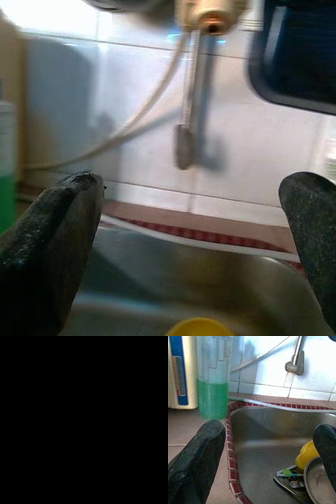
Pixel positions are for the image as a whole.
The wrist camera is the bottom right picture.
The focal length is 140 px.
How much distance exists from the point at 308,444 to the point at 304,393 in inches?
8.46

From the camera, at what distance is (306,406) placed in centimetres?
47.3

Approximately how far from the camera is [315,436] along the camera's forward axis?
0.097 metres

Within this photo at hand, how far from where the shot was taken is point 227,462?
0.702 ft

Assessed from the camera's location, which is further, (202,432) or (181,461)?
(202,432)

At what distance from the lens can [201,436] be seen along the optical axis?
7.7 cm

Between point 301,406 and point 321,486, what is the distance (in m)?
0.247

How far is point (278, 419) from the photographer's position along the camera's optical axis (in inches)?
17.91

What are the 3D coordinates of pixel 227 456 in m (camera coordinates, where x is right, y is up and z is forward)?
(-0.038, -0.058, 0.224)

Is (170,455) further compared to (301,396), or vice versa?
(301,396)

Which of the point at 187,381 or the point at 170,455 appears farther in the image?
the point at 187,381

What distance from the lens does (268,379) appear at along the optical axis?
475 mm

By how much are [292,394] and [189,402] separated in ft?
1.205

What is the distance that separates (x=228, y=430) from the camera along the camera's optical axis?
285 millimetres

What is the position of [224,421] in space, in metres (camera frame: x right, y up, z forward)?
(-0.059, -0.004, 0.310)

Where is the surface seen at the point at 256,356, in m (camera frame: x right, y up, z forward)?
(0.014, 0.193, 0.425)

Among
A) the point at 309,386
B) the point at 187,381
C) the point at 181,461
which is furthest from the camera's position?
the point at 309,386

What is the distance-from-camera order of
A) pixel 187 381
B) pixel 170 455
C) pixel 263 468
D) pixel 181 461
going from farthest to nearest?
pixel 263 468 → pixel 187 381 → pixel 170 455 → pixel 181 461

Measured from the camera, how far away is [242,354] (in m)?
0.421

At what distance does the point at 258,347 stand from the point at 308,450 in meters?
0.339

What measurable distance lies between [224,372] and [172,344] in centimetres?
8.9

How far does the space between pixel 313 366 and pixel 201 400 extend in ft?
1.323

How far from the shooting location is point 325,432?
0.283 feet
